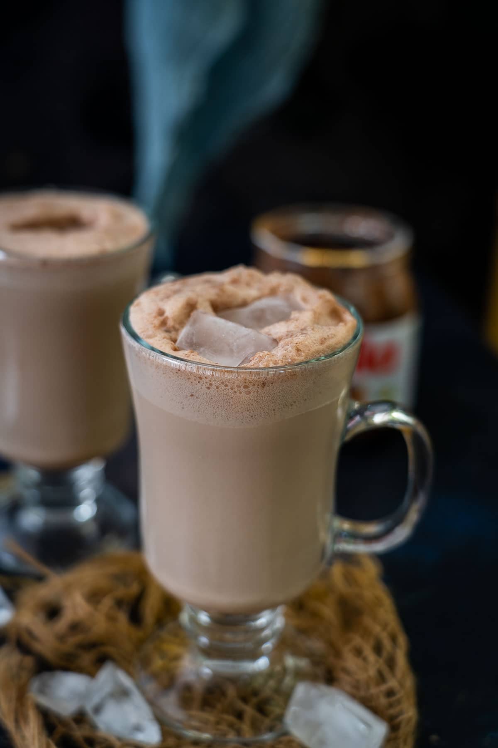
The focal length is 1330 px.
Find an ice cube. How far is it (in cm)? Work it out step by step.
Location: (222, 340)
Edges: (181, 332), (272, 348)
Size in the image = √((272 − 181)² + (348 − 332)²) = 92 px
Actual size ≈ 2.9 cm
Depth = focal length × actual size ÷ size in the image = 1330 × 2.9 ÷ 92 = 41.9 cm
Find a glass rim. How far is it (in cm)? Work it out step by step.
Location: (259, 370)
Edges: (132, 339), (360, 336)
Size in the image = √((360 − 132)² + (339 − 336)²) = 228 px
Actual size ≈ 7.3 cm
Depth = focal length × actual size ÷ size in the image = 1330 × 7.3 ÷ 228 = 42.6 cm
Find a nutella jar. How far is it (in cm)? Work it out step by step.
Location: (357, 278)
Edges: (302, 206), (413, 399)
Size in the image = √((413 − 302)² + (399 − 206)²) = 223 px
Actual size ≈ 10.1 cm
Depth = focal length × actual size ÷ size in the image = 1330 × 10.1 ÷ 223 = 60.2 cm
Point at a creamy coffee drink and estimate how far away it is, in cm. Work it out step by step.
Location: (240, 431)
Edges: (234, 611), (242, 267)
Size in the image = √((242 − 234)² + (611 − 267)²) = 344 px
Actual size ≈ 11.1 cm
Depth = focal length × actual size ÷ size in the image = 1330 × 11.1 ÷ 344 = 42.9 cm
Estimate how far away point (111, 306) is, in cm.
50.2
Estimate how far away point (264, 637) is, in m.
0.48
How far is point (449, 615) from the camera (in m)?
0.50
